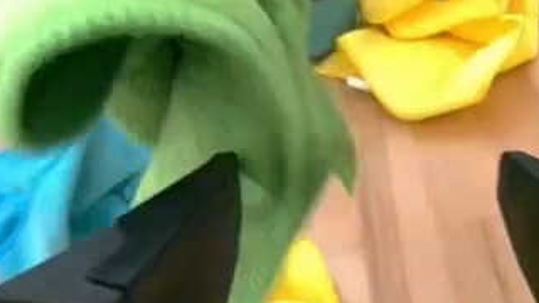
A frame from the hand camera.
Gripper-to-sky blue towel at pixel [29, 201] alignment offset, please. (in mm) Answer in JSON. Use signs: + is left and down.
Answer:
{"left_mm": 216, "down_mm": 148}
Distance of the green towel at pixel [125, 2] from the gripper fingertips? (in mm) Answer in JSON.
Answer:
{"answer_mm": 58}
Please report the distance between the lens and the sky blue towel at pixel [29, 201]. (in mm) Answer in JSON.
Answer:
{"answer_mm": 384}
